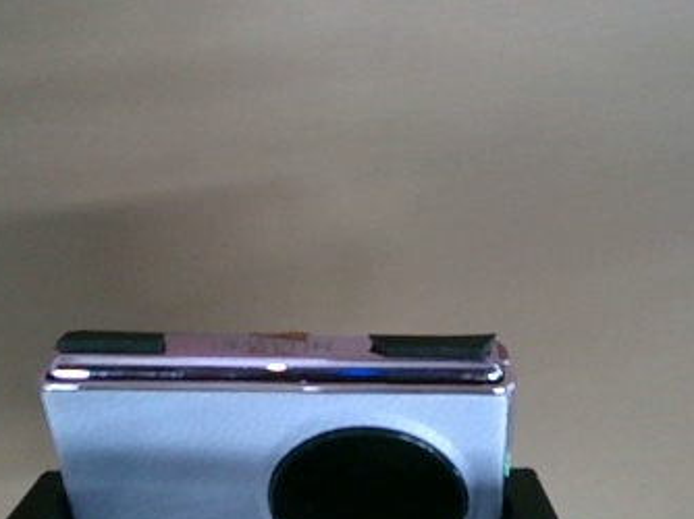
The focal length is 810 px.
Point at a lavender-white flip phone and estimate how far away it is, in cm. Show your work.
Pixel: (277, 515)
Endpoints: (73, 505), (501, 505)
Span in pixels = 501 − 73 = 428 px
Actual span ≈ 7.1 cm
Distance from the camera = focal length × actual span / span in pixels = 810 × 7.1 / 428 = 13.4 cm
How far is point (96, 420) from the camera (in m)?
0.127
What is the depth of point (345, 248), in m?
0.257
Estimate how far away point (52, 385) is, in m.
0.127
